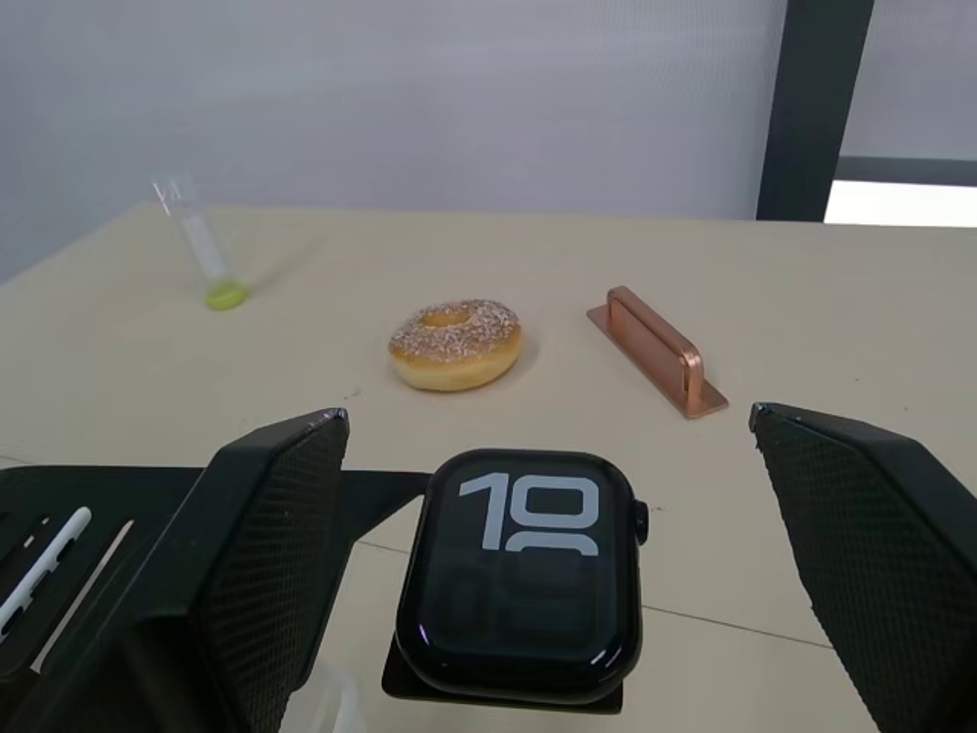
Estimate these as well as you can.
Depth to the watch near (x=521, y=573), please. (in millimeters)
86 mm
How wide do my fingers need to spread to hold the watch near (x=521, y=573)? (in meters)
0.034 m
